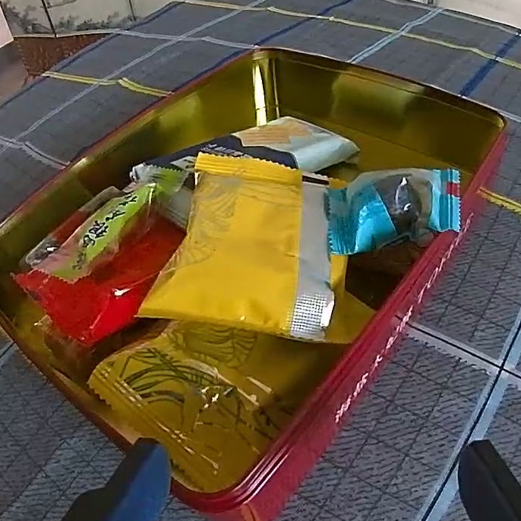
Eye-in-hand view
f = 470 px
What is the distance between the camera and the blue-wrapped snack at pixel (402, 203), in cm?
17.2cm
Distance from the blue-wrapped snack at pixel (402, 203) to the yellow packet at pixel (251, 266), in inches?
2.5in
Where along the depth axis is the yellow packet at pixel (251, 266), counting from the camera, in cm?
15.3cm
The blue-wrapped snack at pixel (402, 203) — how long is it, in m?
0.053m
